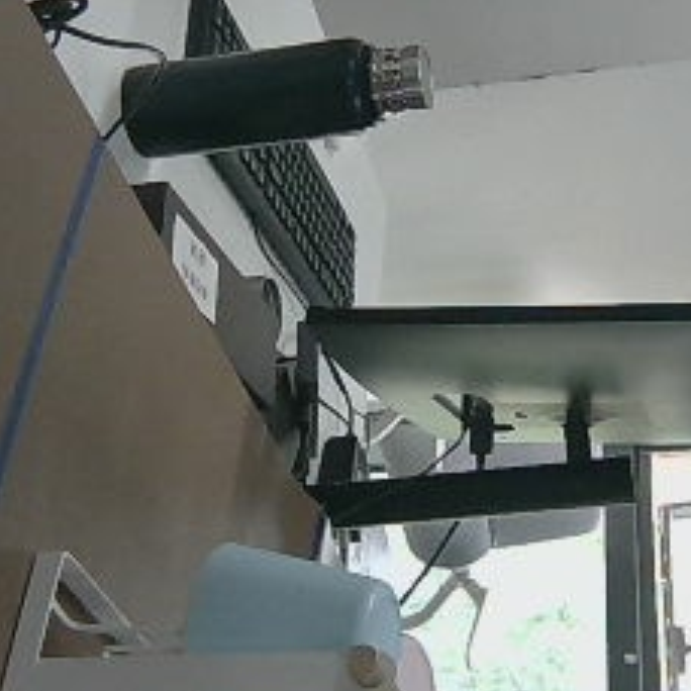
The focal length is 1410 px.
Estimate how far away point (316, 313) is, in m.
0.999
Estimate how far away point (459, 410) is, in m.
1.211
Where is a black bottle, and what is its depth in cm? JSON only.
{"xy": [331, 86], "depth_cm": 100.9}
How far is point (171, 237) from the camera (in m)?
0.939
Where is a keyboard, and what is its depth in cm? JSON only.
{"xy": [280, 183], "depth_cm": 132.8}
